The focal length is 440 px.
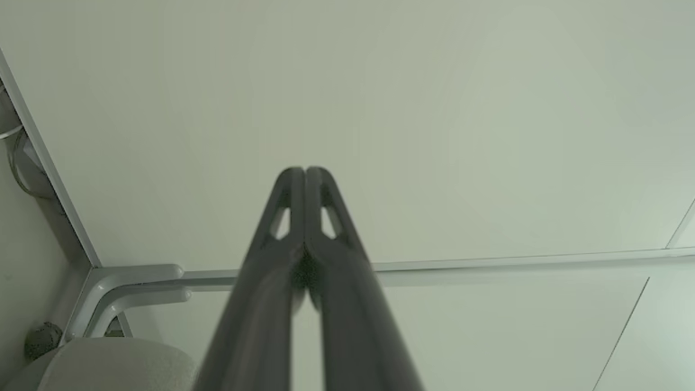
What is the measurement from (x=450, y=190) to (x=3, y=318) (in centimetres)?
78.4

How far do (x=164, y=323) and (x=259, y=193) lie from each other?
464mm

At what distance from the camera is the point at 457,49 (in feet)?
2.067

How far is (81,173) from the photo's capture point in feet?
2.352

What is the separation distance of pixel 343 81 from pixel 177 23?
24.8 centimetres

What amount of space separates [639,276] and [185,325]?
0.992 m

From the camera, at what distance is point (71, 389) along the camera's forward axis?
60.9 cm

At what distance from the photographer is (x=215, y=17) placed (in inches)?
22.30

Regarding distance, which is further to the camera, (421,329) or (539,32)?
(421,329)

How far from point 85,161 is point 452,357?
0.929 m

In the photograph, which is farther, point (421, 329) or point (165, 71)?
point (421, 329)

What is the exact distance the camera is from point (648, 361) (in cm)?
118.4

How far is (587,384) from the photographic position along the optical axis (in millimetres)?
1237

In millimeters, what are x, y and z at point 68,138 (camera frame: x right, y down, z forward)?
(-449, -91, 669)

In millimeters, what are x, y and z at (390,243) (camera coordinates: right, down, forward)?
(81, 92, 888)

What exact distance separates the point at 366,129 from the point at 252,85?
0.195 meters

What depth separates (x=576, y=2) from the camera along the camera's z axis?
599mm

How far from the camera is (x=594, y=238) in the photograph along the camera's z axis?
3.023 ft

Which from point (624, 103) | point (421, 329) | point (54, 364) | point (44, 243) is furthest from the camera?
point (421, 329)

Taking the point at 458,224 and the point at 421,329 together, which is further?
the point at 421,329

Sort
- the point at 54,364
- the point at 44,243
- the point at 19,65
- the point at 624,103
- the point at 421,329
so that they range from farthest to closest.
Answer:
the point at 421,329, the point at 44,243, the point at 624,103, the point at 54,364, the point at 19,65

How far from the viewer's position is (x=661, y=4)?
61.1cm

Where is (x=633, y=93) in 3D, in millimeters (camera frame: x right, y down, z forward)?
(447, -161, 703)
